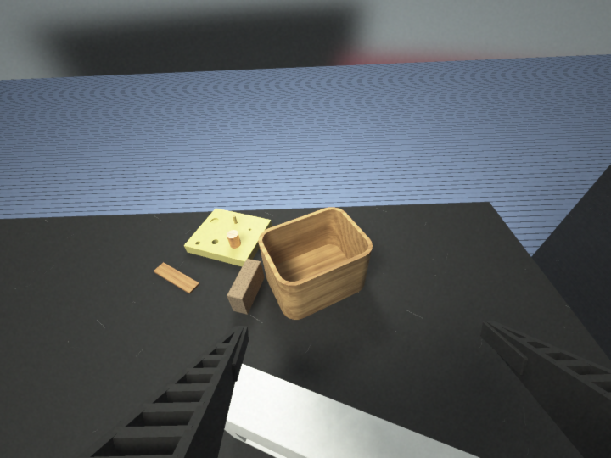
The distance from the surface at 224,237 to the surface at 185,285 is 9.5 cm.
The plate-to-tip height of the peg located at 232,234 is 2.3 cm.
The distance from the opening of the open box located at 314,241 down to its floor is 7.4 cm.
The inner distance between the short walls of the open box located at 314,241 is 11.9 cm.
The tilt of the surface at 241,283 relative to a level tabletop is 0 deg.
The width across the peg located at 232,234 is 1.8 cm.
